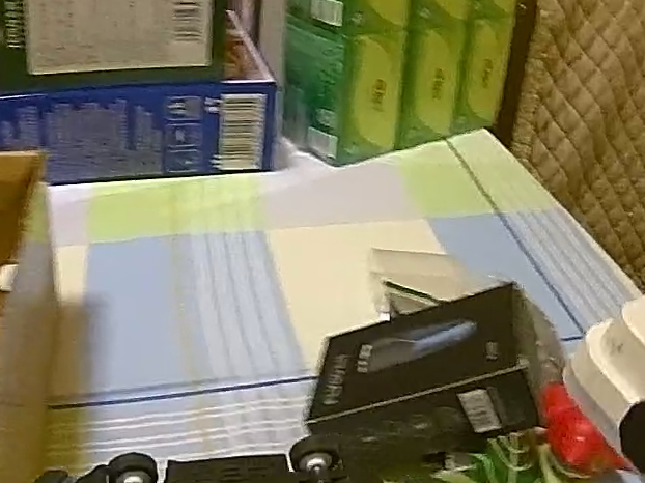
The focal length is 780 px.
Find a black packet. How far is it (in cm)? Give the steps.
Pixel: (428, 381)
Edges: (307, 421), (536, 354)
Span in the image = √((536 − 307)² + (421 − 354)²) = 239 px
True span ≈ 12.9 cm
Distance from the camera = focal length × true span ÷ span in the image = 780 × 12.9 ÷ 239 = 42.1 cm
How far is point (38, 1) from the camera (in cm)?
57.3
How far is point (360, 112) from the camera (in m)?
0.707
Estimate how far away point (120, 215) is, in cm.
64.2
